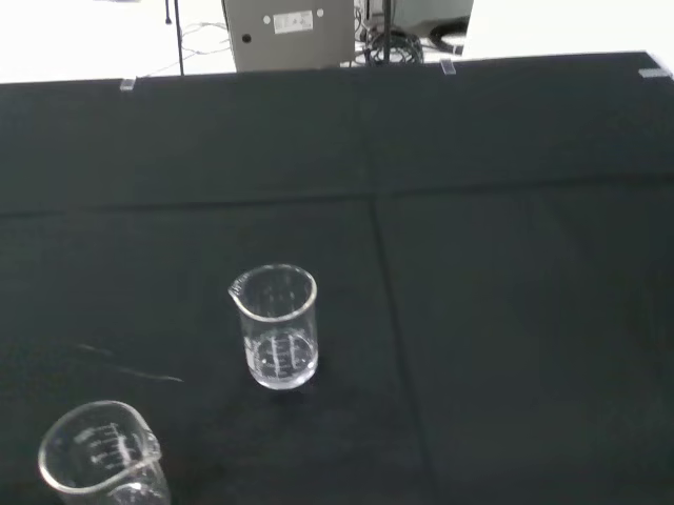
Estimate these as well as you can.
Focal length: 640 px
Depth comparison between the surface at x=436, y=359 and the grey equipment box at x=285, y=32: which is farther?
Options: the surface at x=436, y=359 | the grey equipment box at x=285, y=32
the grey equipment box at x=285, y=32
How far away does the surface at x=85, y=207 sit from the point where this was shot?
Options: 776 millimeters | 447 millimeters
776 millimeters
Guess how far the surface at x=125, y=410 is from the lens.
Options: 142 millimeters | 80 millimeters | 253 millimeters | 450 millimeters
450 millimeters
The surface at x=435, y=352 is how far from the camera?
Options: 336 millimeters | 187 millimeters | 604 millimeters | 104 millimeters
604 millimeters
